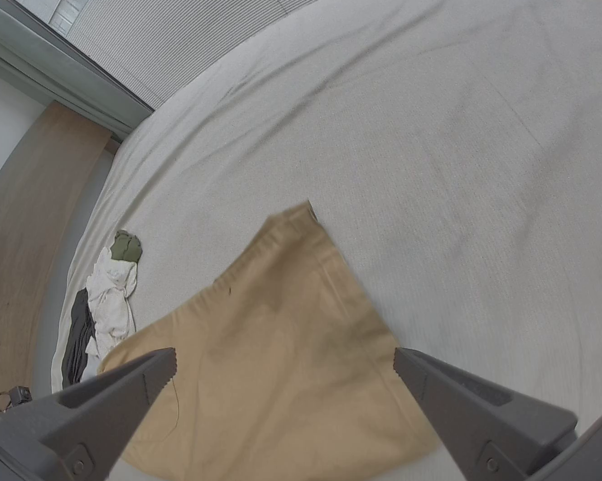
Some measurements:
Question: From where this photo was taken, how far away is point <387, 107>?
(a) 57.4 cm
(b) 26.1 cm
Answer: (b) 26.1 cm

Question: When you look at this picture and think about how far things are from the camera, which would you say is nearer, point <445, 273> or point <81, 311>?
(a) point <81, 311>
(b) point <445, 273>
Answer: (b) point <445, 273>

Question: Depth-wise, point <397, 322> or point <326, 75>: which comes first?
(a) point <326, 75>
(b) point <397, 322>
Answer: (b) point <397, 322>

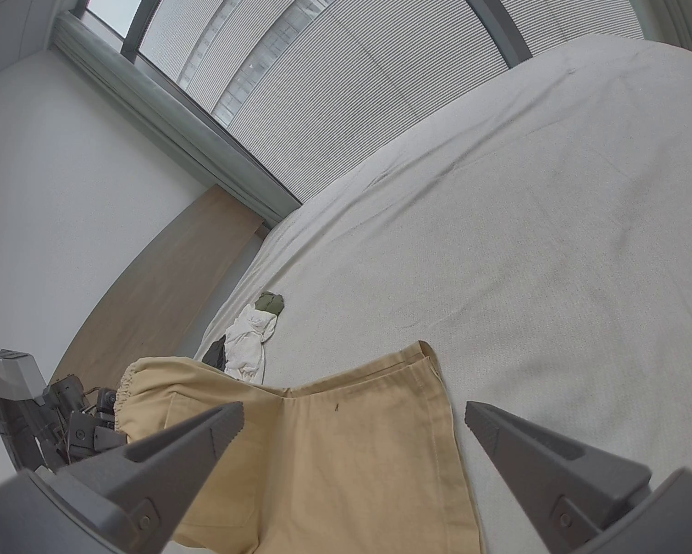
Question: From where this photo was taken, how far away is point <316, 111>?
(a) 172.2 cm
(b) 280.3 cm
(c) 105.8 cm
(d) 65.0 cm
Answer: (c) 105.8 cm

Question: When you look at this picture and think about how far things are from the camera, which would you say is nearer, point <504, 191> or point <321, 316>?
(a) point <504, 191>
(b) point <321, 316>
Answer: (a) point <504, 191>

Question: Depth-wise, point <516, 316> or point <367, 371>: which comes first?
(a) point <367, 371>
(b) point <516, 316>
Answer: (b) point <516, 316>

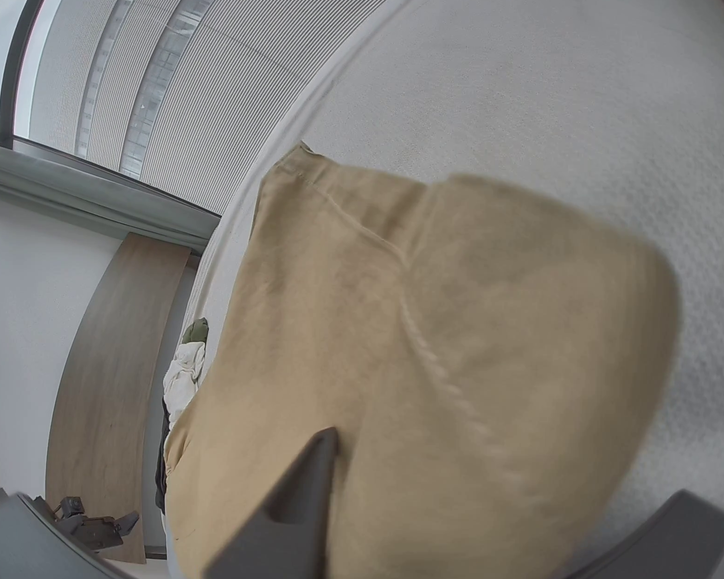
Question: From where this photo was taken, how far away is point <331, 99>?
(a) 52.2 cm
(b) 27.2 cm
(c) 14.2 cm
Answer: (b) 27.2 cm

Question: When you look at this picture and think about how far things are from the camera, which would you say is nearer, point <417, 139> or point <214, 180>?
(a) point <214, 180>
(b) point <417, 139>
Answer: (b) point <417, 139>

Question: Depth-wise, point <227, 192> or point <259, 339>: which comes first?
(a) point <227, 192>
(b) point <259, 339>
Answer: (b) point <259, 339>

